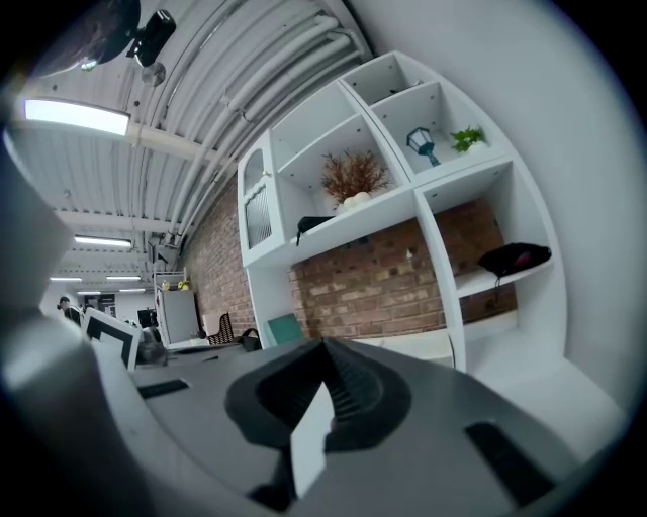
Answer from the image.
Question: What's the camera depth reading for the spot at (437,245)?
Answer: It's roughly 0.282 m from the lens.

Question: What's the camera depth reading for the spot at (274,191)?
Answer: It's roughly 0.533 m from the lens.

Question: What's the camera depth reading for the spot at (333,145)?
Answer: It's roughly 0.483 m from the lens.

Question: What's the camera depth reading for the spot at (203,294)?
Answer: It's roughly 1.830 m from the lens.

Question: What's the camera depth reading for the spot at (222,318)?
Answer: It's roughly 1.317 m from the lens.

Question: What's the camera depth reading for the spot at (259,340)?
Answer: It's roughly 0.694 m from the lens.

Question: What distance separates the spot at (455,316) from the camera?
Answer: The depth is 0.255 m.

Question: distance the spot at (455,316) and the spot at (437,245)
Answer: Roughly 0.158 m in a straight line.

